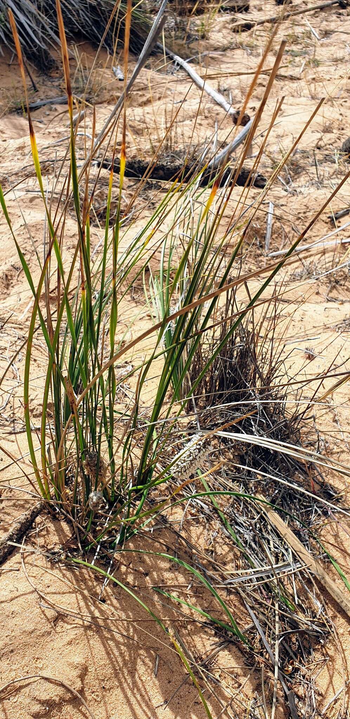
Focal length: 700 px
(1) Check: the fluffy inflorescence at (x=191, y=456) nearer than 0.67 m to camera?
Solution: no
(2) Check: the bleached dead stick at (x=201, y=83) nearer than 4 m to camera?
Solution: yes
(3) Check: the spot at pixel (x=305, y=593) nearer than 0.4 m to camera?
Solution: no
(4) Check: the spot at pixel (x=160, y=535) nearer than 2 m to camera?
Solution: yes
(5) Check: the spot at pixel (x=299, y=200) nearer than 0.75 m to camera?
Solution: no
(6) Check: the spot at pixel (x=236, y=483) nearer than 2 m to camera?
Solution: yes
